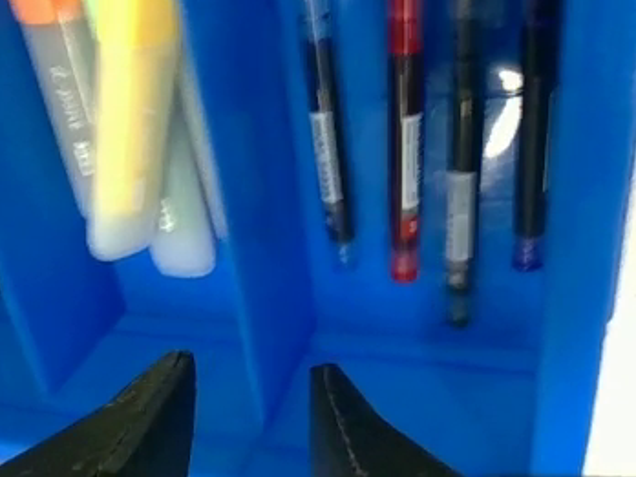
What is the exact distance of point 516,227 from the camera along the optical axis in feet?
0.732

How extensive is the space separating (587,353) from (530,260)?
78mm

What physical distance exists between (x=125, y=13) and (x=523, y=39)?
104mm

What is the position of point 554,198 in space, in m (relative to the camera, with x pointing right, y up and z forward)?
(0.044, 0.007, 0.138)

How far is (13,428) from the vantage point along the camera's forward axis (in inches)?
9.32

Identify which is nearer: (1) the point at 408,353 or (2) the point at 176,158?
(2) the point at 176,158

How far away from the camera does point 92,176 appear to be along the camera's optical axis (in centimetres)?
24.2

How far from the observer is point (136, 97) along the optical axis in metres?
0.203

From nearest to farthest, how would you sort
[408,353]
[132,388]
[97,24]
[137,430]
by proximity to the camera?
1. [137,430]
2. [132,388]
3. [97,24]
4. [408,353]

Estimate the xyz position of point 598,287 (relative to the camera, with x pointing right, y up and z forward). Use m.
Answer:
(0.055, -0.010, 0.143)

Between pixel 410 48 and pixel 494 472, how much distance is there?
122 mm

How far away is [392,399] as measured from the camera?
9.24 inches

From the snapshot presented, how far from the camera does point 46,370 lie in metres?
0.245

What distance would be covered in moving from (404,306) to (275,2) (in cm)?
11.0

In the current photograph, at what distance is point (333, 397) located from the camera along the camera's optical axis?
0.381ft

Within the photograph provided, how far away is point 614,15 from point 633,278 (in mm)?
133

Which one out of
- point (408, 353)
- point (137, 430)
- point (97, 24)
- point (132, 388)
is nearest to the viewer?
point (137, 430)

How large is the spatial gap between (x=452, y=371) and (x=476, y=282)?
3.2 centimetres

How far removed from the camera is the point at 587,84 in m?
0.125

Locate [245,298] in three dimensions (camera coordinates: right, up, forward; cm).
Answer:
(-2.1, -1.8, 20.8)

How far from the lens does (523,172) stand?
0.212 m

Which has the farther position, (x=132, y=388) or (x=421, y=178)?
(x=421, y=178)

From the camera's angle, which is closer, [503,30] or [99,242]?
[503,30]
